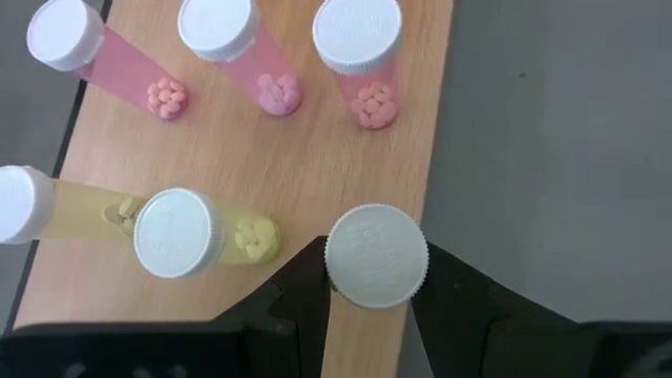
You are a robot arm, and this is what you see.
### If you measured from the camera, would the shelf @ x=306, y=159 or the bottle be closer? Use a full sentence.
When the shelf and the bottle are compared by distance to the camera, the closer is the bottle.

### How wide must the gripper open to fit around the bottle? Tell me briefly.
The bottle measures 27 millimeters across.

